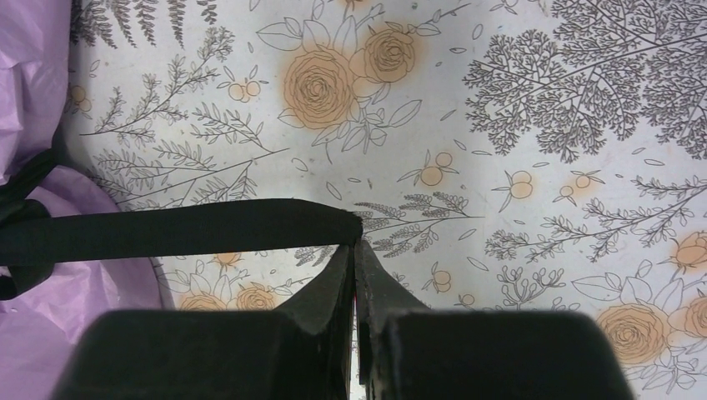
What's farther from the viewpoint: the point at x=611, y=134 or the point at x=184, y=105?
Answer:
The point at x=184, y=105.
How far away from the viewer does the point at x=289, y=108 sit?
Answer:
0.201 meters.
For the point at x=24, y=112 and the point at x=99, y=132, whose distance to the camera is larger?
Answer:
The point at x=99, y=132.
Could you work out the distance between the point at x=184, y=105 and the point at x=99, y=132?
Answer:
0.063 meters.
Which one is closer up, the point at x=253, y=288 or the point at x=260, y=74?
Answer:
The point at x=260, y=74.
